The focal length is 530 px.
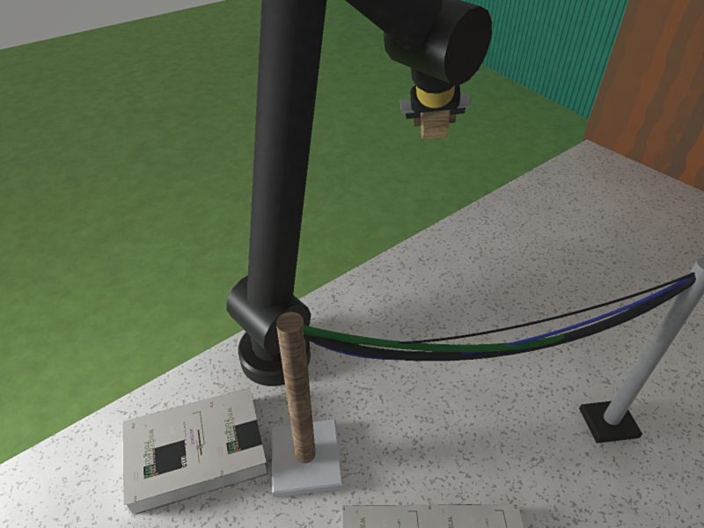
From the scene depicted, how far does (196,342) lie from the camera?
6.378 feet

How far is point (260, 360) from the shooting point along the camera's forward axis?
0.78 metres

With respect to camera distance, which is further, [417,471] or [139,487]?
[417,471]

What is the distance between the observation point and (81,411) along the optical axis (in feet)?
5.69

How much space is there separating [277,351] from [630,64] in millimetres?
1011

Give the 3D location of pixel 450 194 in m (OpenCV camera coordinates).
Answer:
(0.491, -0.346, 2.634)

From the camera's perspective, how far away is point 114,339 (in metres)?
1.96

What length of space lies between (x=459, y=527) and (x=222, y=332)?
4.884 ft

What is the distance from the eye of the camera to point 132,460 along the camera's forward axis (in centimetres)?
66.9

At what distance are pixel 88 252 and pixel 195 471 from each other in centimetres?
193.9

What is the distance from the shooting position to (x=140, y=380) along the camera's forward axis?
1822mm

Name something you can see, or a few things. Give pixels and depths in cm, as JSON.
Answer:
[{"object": "book", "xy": [191, 451], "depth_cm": 67.8}, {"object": "block", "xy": [434, 124], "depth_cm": 77.9}]

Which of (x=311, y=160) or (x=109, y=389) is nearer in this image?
(x=109, y=389)

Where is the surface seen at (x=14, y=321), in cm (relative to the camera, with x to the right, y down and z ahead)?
(-129.4, 22.1, 201.8)

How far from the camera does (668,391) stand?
78.3 cm

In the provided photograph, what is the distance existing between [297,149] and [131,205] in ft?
7.31

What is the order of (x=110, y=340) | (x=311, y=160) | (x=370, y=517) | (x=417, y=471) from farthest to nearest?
(x=311, y=160)
(x=110, y=340)
(x=417, y=471)
(x=370, y=517)

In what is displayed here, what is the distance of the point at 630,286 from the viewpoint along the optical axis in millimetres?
944
